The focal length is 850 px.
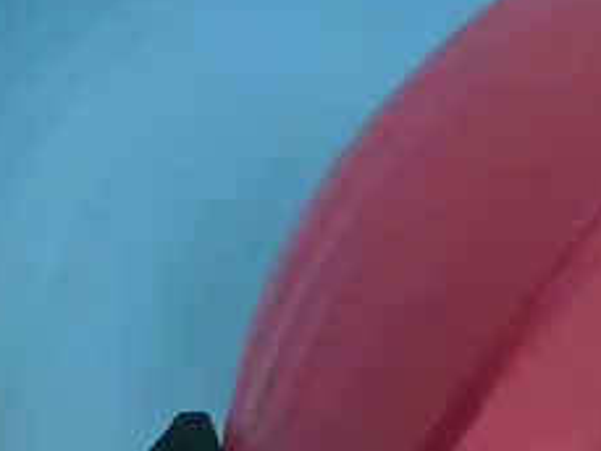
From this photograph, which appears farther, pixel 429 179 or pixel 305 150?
pixel 305 150

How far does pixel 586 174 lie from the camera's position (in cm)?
6.1

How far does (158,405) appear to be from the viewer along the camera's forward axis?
0.199m

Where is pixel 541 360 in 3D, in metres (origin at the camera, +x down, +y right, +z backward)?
(0.021, 0.036, -0.135)

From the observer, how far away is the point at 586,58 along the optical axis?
7.2 cm

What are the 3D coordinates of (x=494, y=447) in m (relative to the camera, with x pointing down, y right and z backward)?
(0.035, 0.030, -0.136)

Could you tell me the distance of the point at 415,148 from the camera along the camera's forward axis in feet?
0.275

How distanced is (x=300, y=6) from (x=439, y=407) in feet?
0.528

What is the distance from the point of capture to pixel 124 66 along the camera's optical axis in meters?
0.197

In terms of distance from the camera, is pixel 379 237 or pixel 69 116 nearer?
pixel 379 237

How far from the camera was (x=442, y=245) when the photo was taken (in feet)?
0.227

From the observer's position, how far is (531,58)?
79 mm

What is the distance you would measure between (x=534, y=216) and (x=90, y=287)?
15.0 cm

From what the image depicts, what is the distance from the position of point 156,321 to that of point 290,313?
119mm

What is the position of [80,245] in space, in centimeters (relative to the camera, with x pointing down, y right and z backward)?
(0.4, -5.2, -19.6)

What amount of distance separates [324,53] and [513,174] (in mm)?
144

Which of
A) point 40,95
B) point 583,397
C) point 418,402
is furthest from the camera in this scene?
point 40,95

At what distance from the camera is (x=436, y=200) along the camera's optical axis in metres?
0.074

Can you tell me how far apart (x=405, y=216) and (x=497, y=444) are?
7.2 cm

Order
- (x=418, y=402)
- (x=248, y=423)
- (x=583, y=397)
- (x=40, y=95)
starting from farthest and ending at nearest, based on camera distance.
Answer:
(x=40, y=95)
(x=583, y=397)
(x=248, y=423)
(x=418, y=402)

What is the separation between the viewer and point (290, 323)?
85mm

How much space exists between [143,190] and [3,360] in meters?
0.052

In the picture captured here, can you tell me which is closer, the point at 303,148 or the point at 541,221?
the point at 541,221
